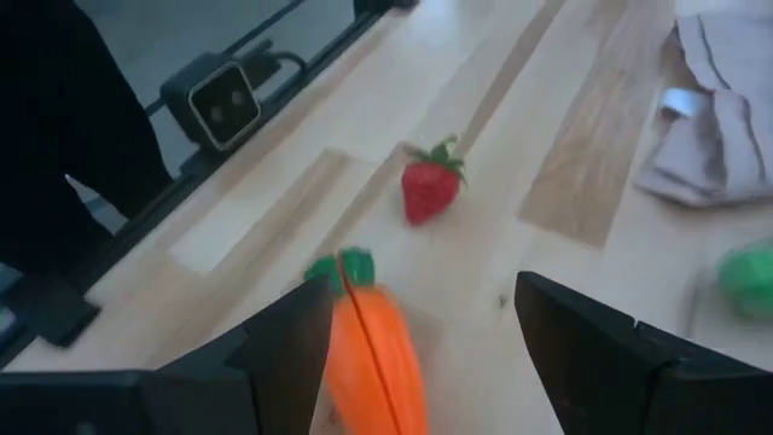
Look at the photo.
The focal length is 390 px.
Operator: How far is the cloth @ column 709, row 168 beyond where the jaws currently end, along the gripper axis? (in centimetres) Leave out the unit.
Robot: 10.6
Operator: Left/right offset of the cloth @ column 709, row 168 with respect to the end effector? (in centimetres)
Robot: 15.8 to the right
